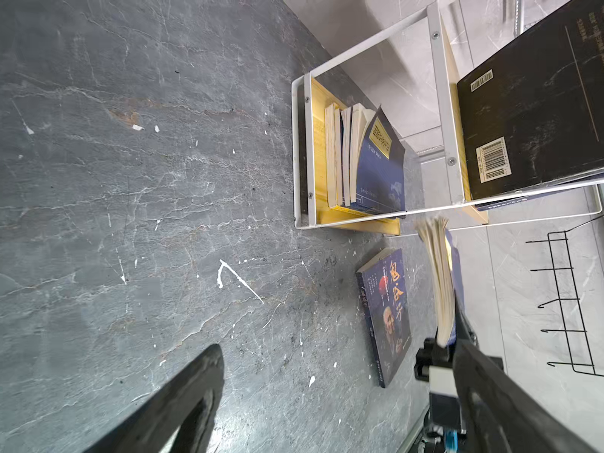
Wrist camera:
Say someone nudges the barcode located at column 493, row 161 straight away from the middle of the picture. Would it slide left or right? Right.
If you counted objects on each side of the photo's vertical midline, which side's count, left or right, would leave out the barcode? Left.
